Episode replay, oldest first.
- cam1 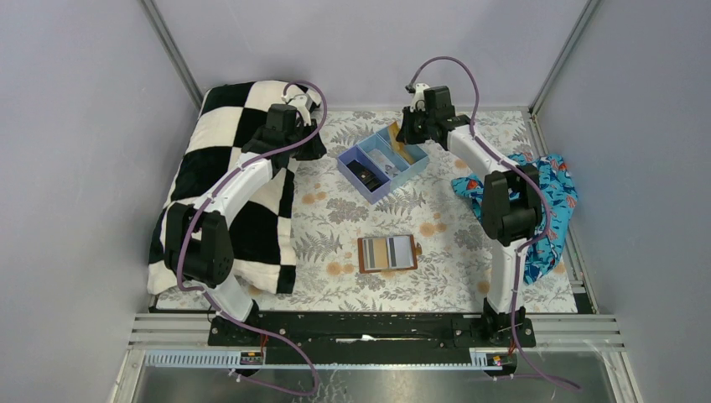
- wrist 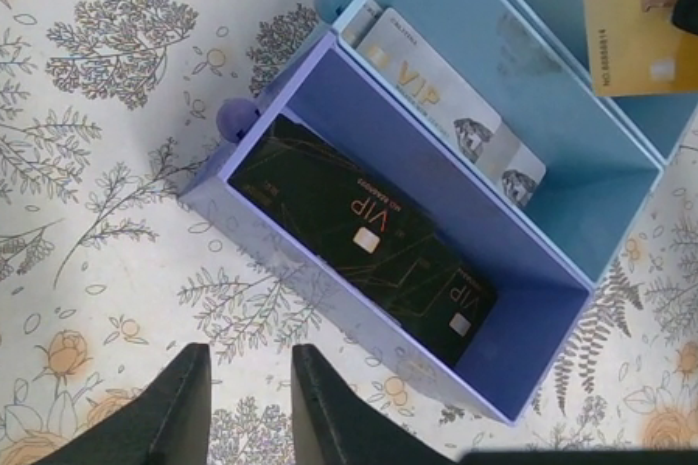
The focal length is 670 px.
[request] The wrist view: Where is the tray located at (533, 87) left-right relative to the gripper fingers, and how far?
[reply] Right: 13.3 cm.
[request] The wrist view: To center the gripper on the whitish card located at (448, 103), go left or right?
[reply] Right.
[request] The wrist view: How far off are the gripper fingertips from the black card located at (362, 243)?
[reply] 17.7 cm.
